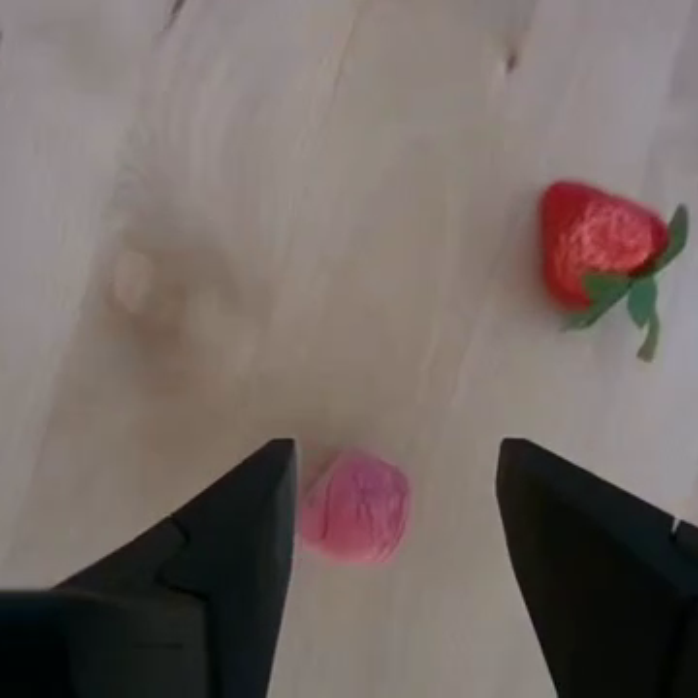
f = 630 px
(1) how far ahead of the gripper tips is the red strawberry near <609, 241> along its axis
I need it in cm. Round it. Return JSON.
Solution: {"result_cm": 6}
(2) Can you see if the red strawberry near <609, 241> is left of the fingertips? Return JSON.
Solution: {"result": false}
